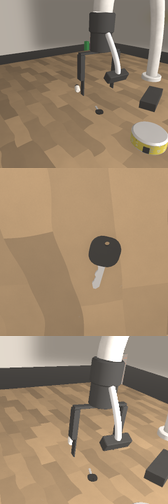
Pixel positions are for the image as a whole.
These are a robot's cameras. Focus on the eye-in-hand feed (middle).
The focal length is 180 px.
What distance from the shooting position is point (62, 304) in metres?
0.169

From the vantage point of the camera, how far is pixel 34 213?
137 millimetres

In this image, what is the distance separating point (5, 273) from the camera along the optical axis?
6.31 inches

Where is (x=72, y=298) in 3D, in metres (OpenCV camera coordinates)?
(-0.011, 0.044, 0.165)

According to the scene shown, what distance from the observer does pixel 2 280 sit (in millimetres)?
163

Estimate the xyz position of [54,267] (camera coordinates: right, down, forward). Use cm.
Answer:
(-2.5, 1.4, 15.4)

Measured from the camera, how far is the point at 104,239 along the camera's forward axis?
13.7 cm

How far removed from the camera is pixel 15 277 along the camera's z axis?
0.161 m

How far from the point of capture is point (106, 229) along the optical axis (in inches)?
5.40

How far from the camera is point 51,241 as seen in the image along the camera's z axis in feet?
0.476
